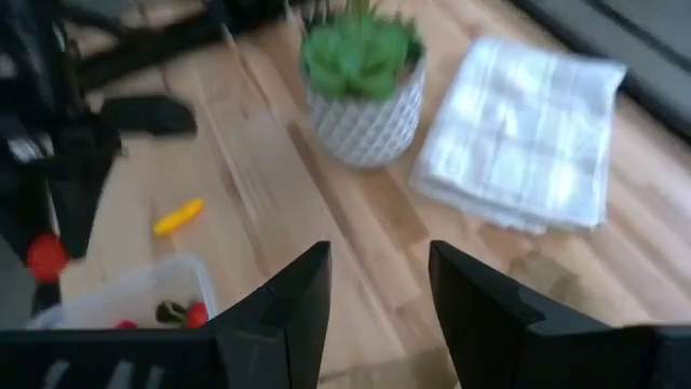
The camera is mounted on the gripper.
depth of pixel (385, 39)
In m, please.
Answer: 0.325
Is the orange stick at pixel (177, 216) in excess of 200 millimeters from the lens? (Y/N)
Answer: Y
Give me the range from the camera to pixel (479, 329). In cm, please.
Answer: 7.3
